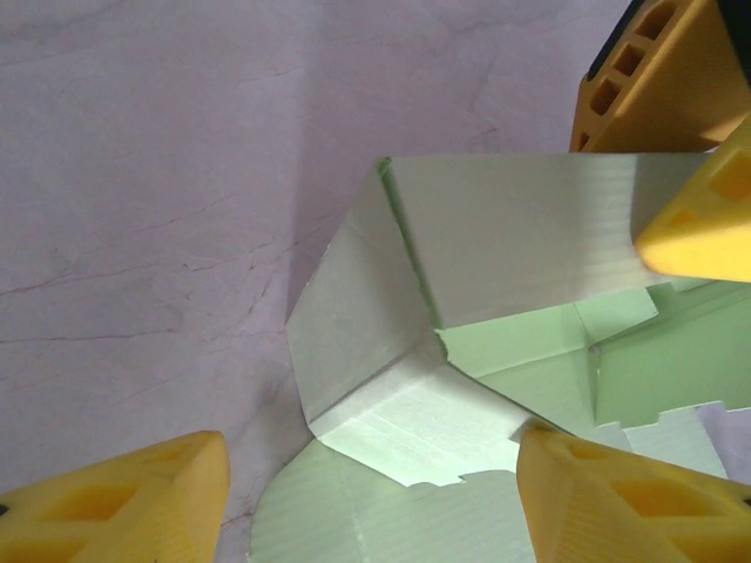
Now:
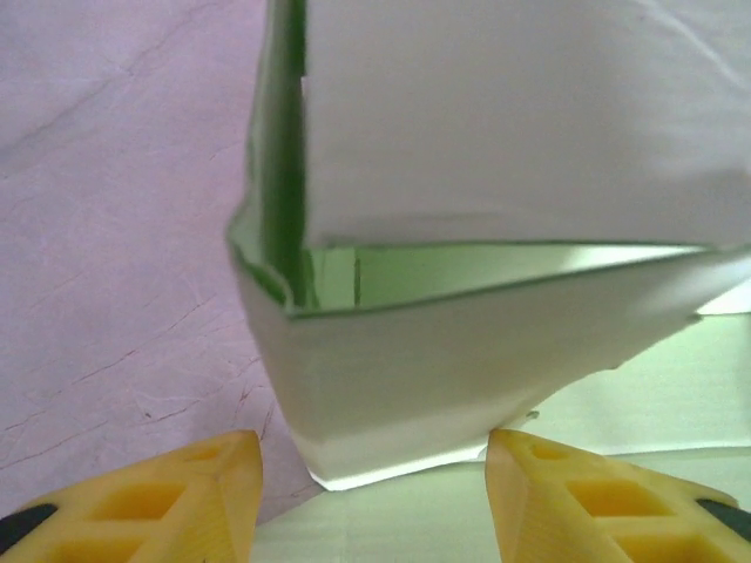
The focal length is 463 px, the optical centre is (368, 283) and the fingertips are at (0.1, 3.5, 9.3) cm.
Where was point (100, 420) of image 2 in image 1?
[151, 262]
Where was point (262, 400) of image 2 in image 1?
[264, 273]
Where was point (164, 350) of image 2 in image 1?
[198, 224]
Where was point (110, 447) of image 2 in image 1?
[159, 281]
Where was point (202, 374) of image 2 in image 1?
[225, 247]
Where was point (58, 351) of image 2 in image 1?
[117, 207]
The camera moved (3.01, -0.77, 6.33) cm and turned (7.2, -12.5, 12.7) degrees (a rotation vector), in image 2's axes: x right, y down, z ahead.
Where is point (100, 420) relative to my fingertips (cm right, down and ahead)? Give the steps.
Same point in image 1: (151, 262)
Lens distortion: small
Without the rotation = (151, 262) rotated by (-7.2, 12.5, -12.7) degrees = (269, 354)
Disparity in x = 269 − 100 = 169 px
Pixels from centre = 269 − 368 = -99 px
Depth = (focal length × move right − pixels from centre × move ahead) / disparity = (463 × 3.01 − (-99) × 6.33) / 169 = (1393.63 − (-626.67)) / 169 = 2020.3 / 169 = 12.0 cm
Right of the camera ≈ -7.1 cm
Down from the camera ≈ 3.6 cm
From the fingertips = (right, down, depth) − fingertips = (-7.1, 3.6, 12.0) − (0.1, 3.5, 9.3) = (-7.2, 0.1, 2.7) cm
Is that point where the fingertips would close? no
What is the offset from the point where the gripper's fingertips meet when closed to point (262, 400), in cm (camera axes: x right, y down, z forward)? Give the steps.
Same point in image 1: (264, 273)
Lens distortion: small
Without the rotation = (264, 273) rotated by (-7.2, 12.5, -12.7) degrees = (372, 342)
Disparity in x = 372 − 262 = 110 px
Pixels from centre = 372 − 368 = 4 px
Depth = (focal length × move right − pixels from centre × move ahead) / disparity = (463 × 3.01 − 4 × 6.33) / 110 = (1393.63 − 25.32) / 110 = 1368.31 / 110 = 12.4 cm
Right of the camera = (x − centre x) × depth / focal length = (262 − 368) × 12.4 / 463 = -2.8 cm
Down from the camera = (y − centre y) × depth / focal length = (400 − 283) × 12.4 / 463 = 3.1 cm
From the fingertips = (right, down, depth) − fingertips = (-2.8, 3.1, 12.4) − (0.1, 3.5, 9.3) = (-2.9, -0.4, 3.1) cm
Is that point where the fingertips would close? no
